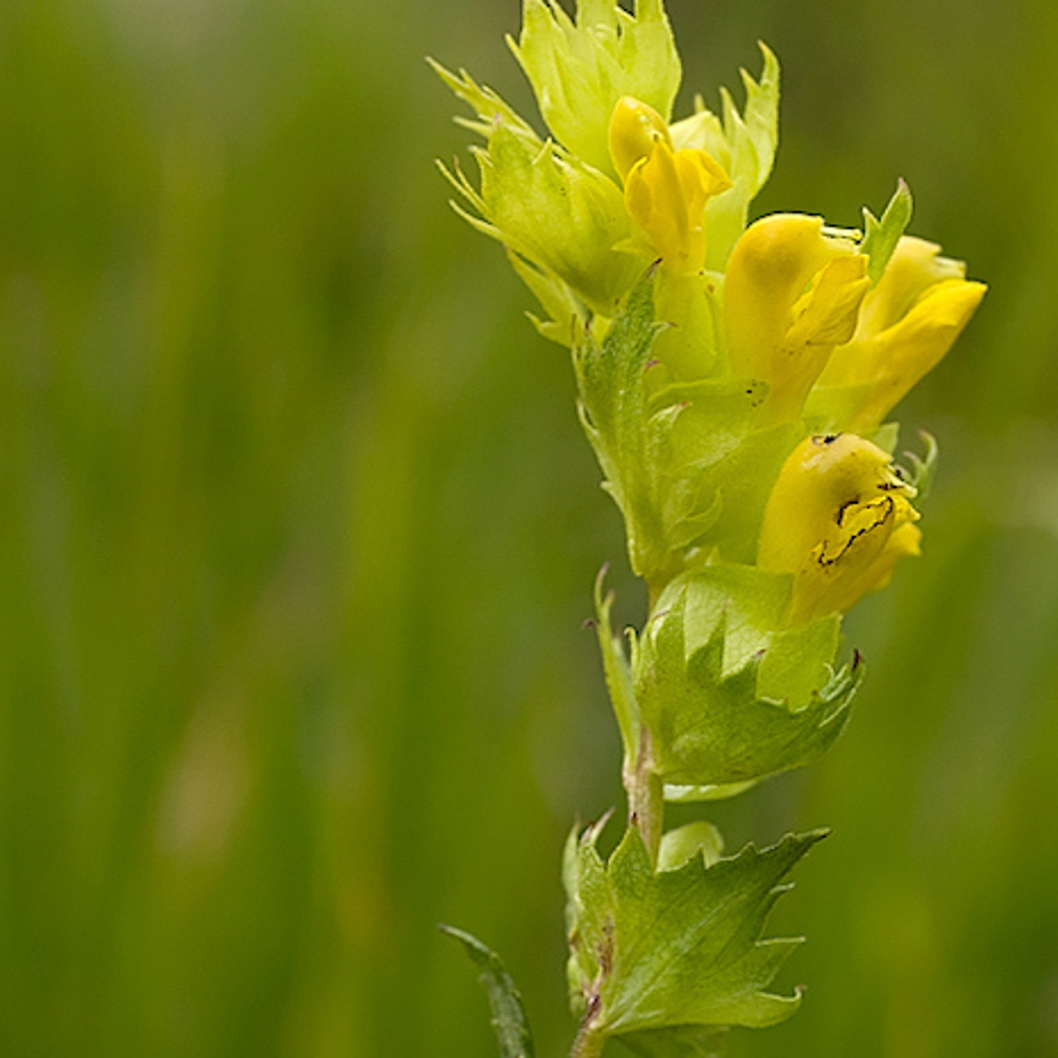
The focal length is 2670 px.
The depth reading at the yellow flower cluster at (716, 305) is 17.9 cm.
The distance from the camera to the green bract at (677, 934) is 17.2 cm.
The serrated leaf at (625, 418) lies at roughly 17.3 cm from the camera.
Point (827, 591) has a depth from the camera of 17.6 cm.
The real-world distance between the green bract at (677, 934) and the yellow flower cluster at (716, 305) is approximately 4.2 cm.
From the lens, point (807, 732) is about 17.1 cm away.
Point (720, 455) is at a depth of 17.4 cm.
